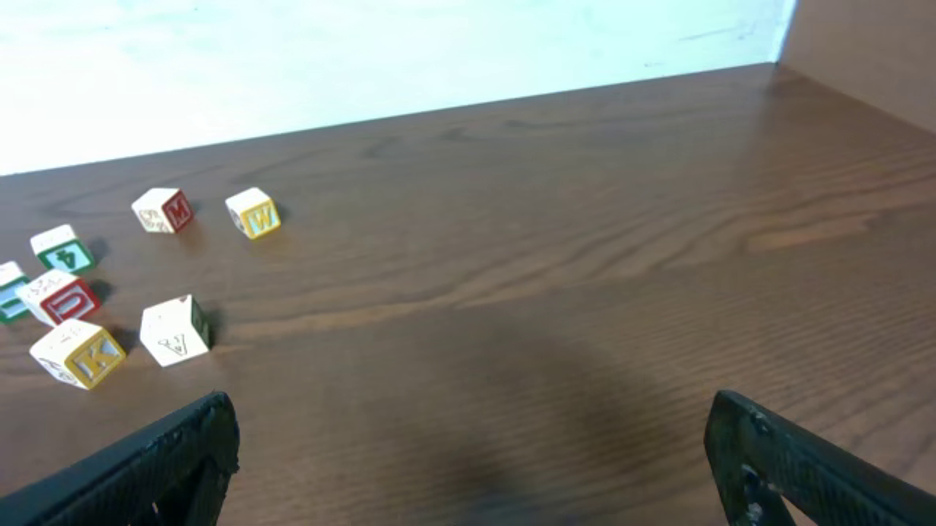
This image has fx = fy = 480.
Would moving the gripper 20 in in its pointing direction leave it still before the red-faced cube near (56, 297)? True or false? false
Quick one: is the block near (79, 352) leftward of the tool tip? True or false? true
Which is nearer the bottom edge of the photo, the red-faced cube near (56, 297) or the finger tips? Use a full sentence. The finger tips are nearer the bottom of the photo than the red-faced cube near (56, 297).
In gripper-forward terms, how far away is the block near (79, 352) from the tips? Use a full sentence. The gripper's remaining advance to be level with the block near (79, 352) is 6.6 in.
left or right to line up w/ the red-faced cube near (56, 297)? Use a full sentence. Relative to the gripper, the red-faced cube near (56, 297) is on the left.
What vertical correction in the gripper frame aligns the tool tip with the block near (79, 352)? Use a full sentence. The gripper's vertical error to the block near (79, 352), expressed in its own frame, is 4.0 in down.
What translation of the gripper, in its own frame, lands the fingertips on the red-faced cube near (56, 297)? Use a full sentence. The TCP reaches the red-faced cube near (56, 297) after a tool-frame translation of 11.5 in to the left, 3.6 in down and 8.6 in forward.
